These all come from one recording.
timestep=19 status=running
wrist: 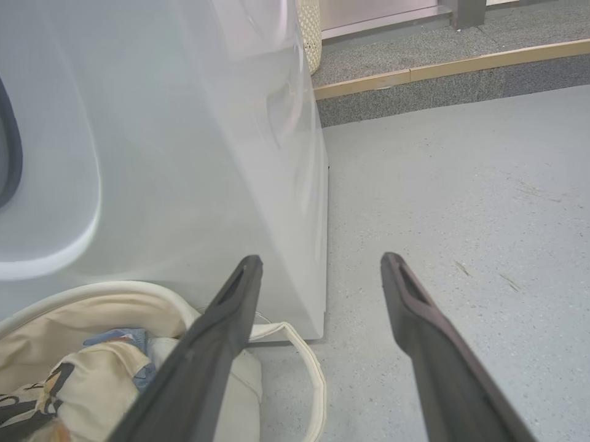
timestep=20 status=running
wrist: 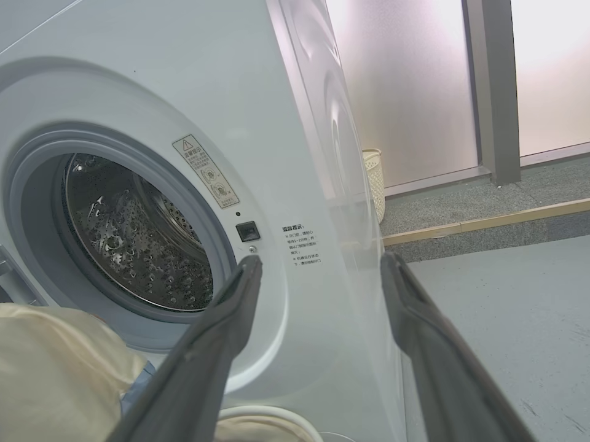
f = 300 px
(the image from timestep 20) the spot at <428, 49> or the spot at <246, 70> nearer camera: The spot at <246, 70>
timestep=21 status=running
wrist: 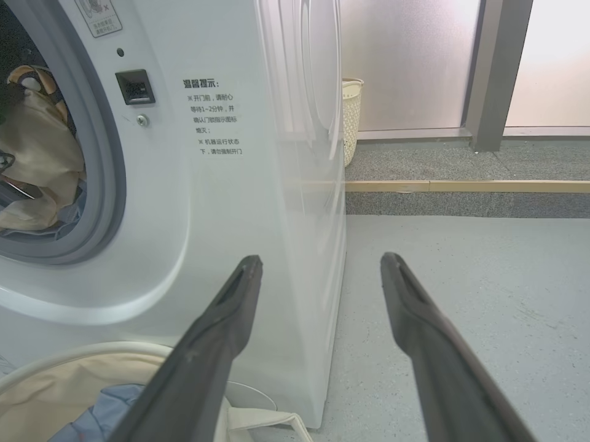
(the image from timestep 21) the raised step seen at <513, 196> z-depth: 81.7 centimetres
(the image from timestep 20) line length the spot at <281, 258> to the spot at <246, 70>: 18.4 centimetres
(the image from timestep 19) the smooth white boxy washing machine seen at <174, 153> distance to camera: 20.8 centimetres
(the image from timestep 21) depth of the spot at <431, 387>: 7.1 centimetres
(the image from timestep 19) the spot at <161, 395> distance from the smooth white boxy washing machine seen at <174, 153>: 17.5 centimetres
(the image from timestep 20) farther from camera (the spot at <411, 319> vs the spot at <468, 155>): The spot at <468, 155>
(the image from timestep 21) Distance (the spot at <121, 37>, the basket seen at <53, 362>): 37.2 centimetres
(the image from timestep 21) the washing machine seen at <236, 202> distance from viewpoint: 23.0 centimetres
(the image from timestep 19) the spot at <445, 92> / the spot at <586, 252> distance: 53.5 centimetres
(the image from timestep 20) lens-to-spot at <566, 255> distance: 79.5 centimetres
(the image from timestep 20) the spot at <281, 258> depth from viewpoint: 32.9 centimetres
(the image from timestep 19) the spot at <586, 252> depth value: 43.1 centimetres
